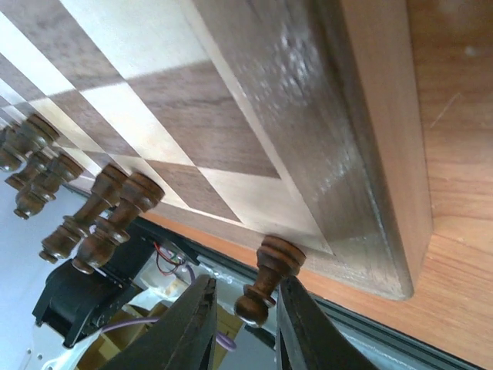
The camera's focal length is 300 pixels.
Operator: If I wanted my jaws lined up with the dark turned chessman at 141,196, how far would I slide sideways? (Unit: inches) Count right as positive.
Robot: -1.7
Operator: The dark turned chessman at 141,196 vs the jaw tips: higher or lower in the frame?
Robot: higher
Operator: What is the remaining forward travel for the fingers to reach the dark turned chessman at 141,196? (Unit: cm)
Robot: 3.5
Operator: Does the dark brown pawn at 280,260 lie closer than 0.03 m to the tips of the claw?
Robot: yes
